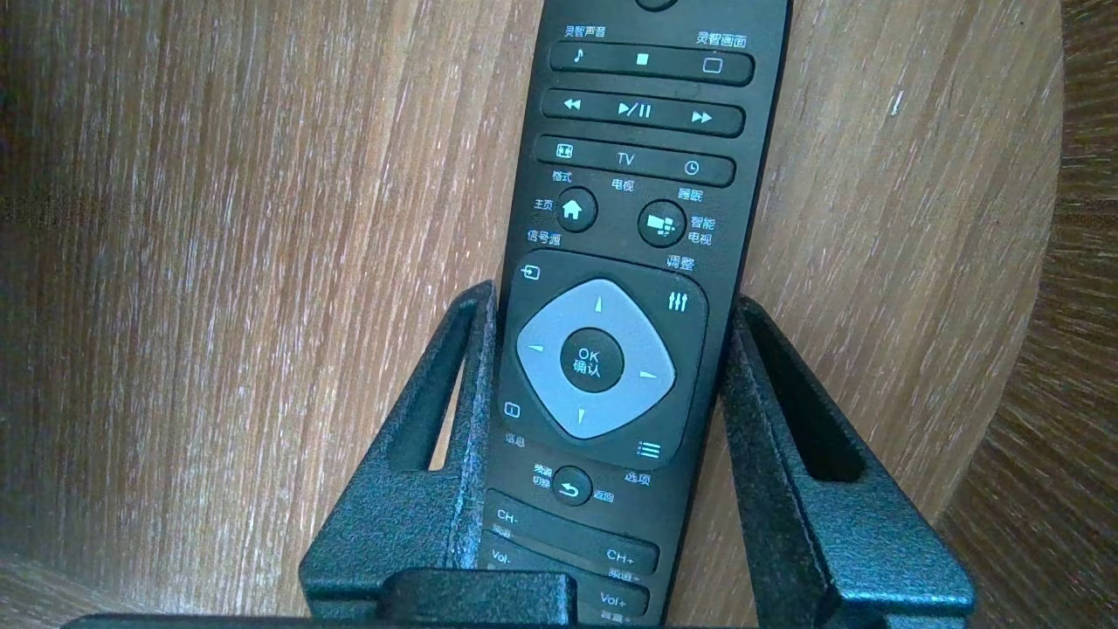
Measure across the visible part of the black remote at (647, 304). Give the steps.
Actual size ≈ 4.7 cm
Edges: (502, 281), (727, 318)
Size in pixels = √((727 - 502)² + (318 - 281)²) = 228 px
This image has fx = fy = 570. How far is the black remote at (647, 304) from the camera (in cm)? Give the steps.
Distance = focal length · actual size / size in pixels = 570 · 4.7 / 228 = 11.8 cm
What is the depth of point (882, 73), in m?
0.12
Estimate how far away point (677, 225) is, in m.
0.11
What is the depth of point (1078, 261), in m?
0.11
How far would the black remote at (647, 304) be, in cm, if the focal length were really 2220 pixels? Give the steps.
Distance = focal length · actual size / size in pixels = 2220 · 4.7 / 228 = 45.8 cm
